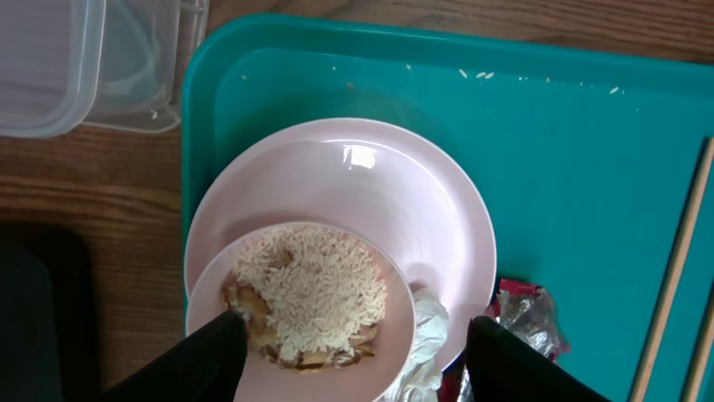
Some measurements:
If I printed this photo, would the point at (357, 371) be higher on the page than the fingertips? no
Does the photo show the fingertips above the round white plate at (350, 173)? no
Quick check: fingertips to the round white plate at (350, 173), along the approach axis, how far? ~0.135 meters
